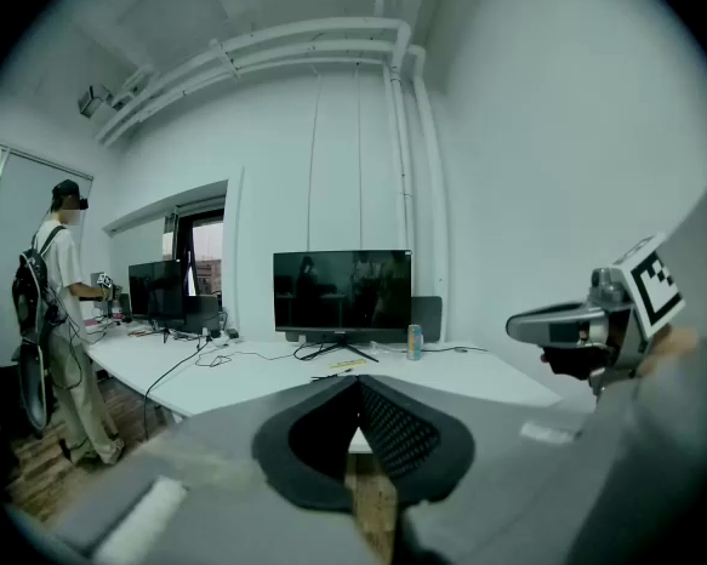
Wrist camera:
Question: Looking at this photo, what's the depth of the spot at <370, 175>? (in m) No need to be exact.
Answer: 0.96

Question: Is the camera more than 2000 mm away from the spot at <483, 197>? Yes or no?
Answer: No

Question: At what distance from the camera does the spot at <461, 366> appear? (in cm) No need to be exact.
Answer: 61

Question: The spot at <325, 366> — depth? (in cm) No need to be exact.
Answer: 67

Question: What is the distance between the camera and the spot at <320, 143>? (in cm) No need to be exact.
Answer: 96

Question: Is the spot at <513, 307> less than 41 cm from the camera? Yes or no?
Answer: No

